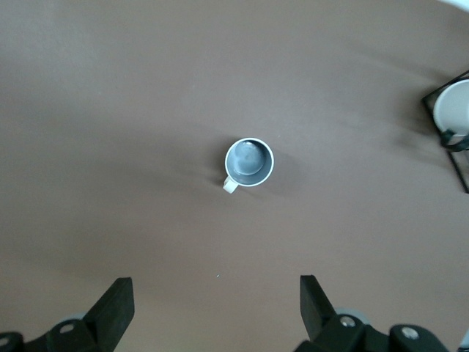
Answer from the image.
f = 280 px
**Question:** For alignment with the cup at (250,157), what lateral step should the arm take in meters?
**Answer:** Right 0.042 meters

**Question:** How far is the cup at (250,157) from the tool's pointing line, up or down, in the wrist camera image in meters?
**Answer:** Up 0.052 meters

**Question:** How far is it, along the gripper's heading, from the fingertips to the cup at (250,157) in meters?
**Answer:** 0.412 meters

